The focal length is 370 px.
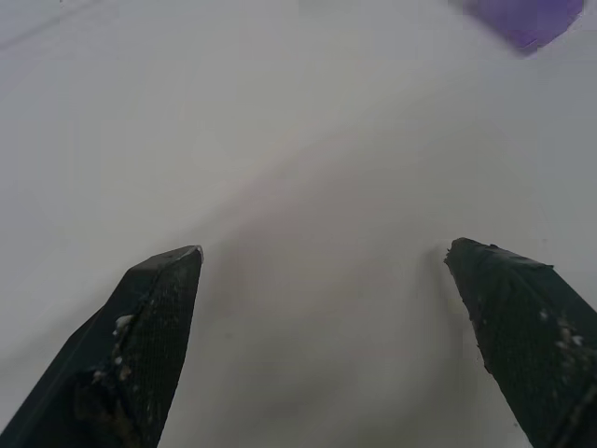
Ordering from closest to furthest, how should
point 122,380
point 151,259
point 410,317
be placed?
point 122,380 → point 151,259 → point 410,317

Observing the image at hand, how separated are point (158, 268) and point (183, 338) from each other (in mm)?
19

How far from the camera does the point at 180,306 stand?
84 mm

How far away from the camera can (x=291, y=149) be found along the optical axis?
13.2 cm

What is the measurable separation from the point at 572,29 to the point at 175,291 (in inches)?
6.89

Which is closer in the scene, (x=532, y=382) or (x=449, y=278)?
(x=532, y=382)

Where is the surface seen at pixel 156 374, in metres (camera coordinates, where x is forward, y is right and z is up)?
(0.069, -0.027, -0.028)

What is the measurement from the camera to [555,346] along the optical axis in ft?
0.204

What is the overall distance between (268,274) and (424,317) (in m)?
0.047

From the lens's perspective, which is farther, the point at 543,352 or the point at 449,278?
the point at 449,278

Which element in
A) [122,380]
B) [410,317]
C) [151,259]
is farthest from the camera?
[410,317]

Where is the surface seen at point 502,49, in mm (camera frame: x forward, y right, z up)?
(144, 80, 70)

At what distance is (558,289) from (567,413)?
0.021 m

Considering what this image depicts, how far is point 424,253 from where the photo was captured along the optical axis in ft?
0.369

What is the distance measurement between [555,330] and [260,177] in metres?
0.094

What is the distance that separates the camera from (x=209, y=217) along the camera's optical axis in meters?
0.123

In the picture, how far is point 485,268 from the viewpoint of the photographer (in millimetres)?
83

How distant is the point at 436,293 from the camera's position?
107 mm

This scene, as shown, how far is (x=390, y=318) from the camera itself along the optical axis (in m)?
0.105

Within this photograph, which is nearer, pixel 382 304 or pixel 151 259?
pixel 151 259

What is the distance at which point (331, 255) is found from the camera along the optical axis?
0.376 ft

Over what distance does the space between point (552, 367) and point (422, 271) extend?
0.050 m

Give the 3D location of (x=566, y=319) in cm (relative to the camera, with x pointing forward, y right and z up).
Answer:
(6.1, 4.5, -1.6)
